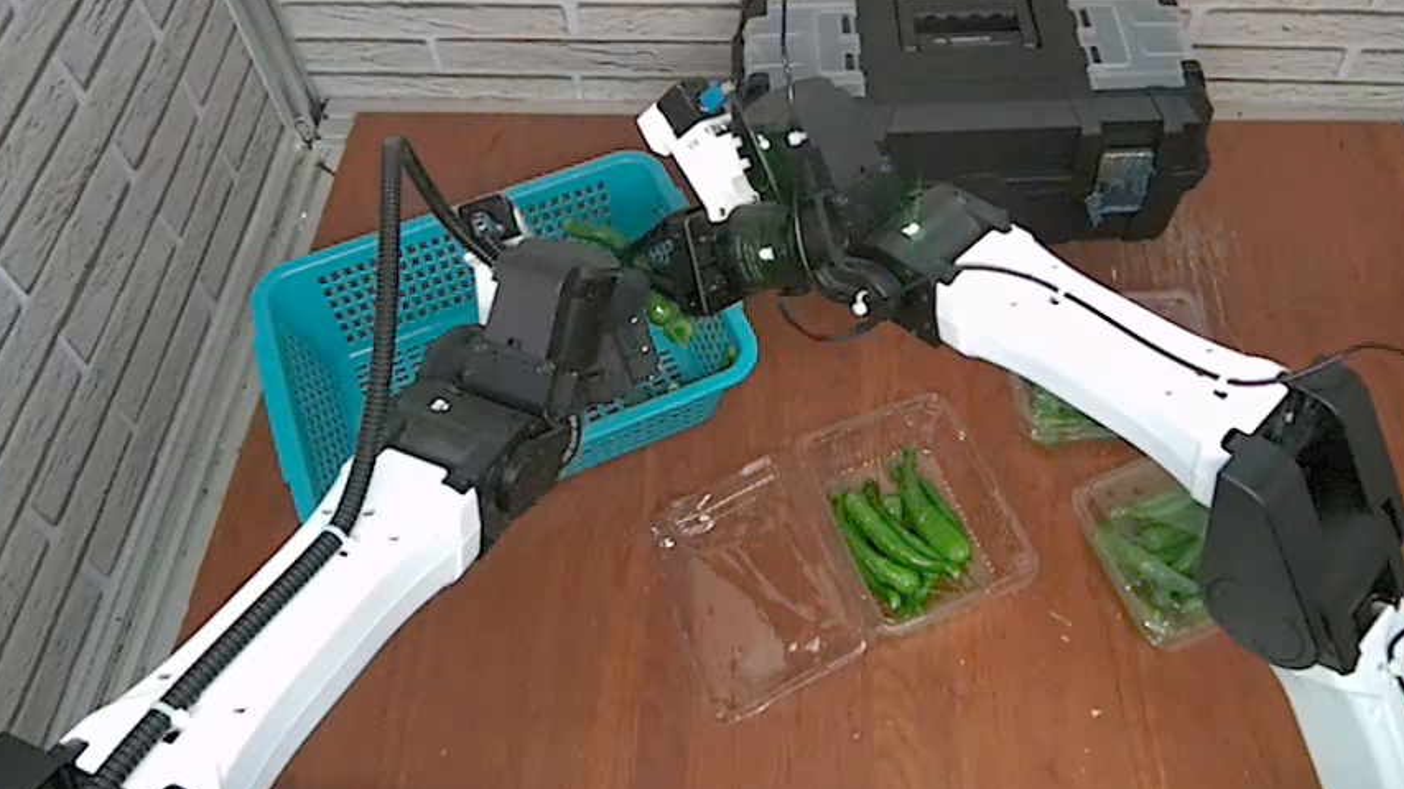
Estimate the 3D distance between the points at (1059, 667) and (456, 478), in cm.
52.1
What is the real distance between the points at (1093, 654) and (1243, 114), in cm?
63.5
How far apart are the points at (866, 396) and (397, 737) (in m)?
0.442
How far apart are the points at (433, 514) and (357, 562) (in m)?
0.039
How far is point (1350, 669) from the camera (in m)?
0.569
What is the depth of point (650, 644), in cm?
88.6
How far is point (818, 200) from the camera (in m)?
0.686
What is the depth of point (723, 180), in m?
0.776
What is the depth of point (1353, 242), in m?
1.133
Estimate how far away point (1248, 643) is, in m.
0.574
